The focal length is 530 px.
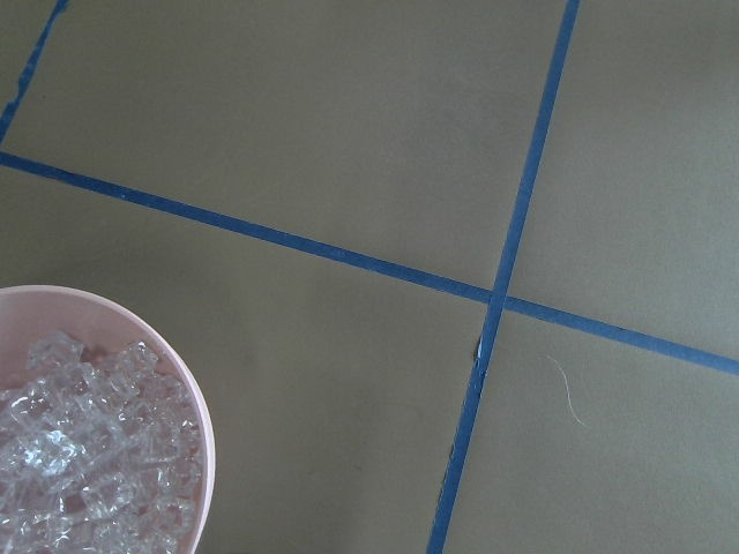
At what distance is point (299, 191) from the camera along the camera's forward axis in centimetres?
40.2

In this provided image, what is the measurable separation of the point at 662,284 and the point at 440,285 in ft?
0.53

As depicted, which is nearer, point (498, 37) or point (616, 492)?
point (616, 492)

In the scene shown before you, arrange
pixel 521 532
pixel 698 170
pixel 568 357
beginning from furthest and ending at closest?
pixel 698 170, pixel 568 357, pixel 521 532

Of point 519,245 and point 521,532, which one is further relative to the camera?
point 519,245

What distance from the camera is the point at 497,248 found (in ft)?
1.29

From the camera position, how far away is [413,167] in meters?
0.41

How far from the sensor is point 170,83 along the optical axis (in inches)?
16.55

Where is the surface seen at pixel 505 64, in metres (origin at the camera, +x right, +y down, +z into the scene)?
(0.106, -0.167, 0.423)

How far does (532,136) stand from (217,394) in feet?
0.99

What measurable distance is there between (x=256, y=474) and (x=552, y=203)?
0.941 feet

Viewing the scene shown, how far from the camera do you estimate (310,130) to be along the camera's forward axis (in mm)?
412

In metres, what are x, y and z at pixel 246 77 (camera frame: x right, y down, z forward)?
(-0.098, -0.156, 0.421)

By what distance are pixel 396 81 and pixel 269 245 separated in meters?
0.16

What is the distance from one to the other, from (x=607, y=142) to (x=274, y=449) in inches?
13.18

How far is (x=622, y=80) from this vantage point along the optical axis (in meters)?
0.42

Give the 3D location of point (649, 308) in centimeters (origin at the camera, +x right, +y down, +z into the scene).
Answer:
(20.0, 2.4, 38.3)

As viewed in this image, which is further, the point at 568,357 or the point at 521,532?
the point at 568,357

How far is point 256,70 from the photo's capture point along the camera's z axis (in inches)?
16.64

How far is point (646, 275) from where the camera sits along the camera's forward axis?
388 mm

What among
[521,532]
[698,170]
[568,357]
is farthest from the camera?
[698,170]

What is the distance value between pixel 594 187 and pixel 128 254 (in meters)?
0.35

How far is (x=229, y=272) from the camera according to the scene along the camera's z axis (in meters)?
0.39
